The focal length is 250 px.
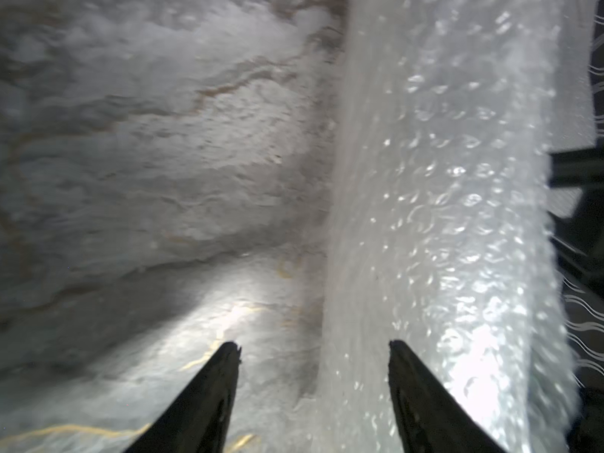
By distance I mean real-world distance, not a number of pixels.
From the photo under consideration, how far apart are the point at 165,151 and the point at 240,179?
3.1 centimetres

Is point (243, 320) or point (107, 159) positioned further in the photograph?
point (243, 320)

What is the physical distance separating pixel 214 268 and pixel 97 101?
0.07 m

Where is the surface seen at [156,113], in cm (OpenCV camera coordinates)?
(-5.6, -4.1, 9.9)

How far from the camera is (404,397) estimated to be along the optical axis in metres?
0.08

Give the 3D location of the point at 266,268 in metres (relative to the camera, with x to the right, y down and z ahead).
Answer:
(-0.018, 0.020, 0.133)

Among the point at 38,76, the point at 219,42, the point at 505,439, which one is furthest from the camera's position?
the point at 505,439

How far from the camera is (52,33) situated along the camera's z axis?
0.270ft

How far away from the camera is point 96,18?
8.7cm

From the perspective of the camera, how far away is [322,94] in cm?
13.2

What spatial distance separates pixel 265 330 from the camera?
13.8 centimetres

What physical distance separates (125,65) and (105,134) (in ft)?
0.08

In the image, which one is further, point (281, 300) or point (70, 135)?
point (281, 300)

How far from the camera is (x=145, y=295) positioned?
10.7cm

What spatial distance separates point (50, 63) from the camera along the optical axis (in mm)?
83

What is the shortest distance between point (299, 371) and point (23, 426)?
0.11 meters

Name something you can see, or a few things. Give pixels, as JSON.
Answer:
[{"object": "bubble wrap", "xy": [449, 196]}]

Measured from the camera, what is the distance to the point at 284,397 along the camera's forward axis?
0.496ft
